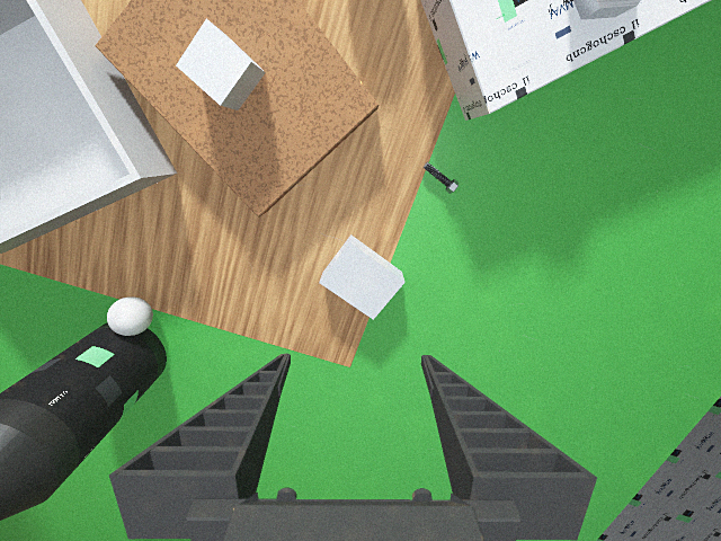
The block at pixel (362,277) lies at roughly 0.28 meters from the camera.
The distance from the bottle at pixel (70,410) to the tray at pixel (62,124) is 0.21 meters.
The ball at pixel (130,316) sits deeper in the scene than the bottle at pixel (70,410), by 0.06 meters.
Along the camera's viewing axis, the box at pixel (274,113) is 0.24 meters out.
